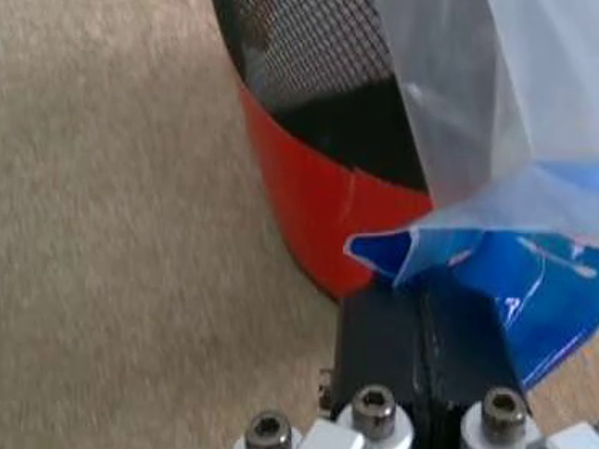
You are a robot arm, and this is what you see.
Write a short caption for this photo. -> A black gripper holds a clear and blue plastic wrapper beside a red container with mesh on its inner side.
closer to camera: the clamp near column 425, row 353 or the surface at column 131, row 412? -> The clamp near column 425, row 353
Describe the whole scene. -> A black gripper with metal bolts reaches in from the bottom of the view, holding a piece of plastic packaging that is partly clear and partly shiny blue. Behind it is a rounded red container with a dark inside and a mesh section. The surface around them is plain and beige-brown.
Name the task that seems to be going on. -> Possibly throwing away a plastic wrapper
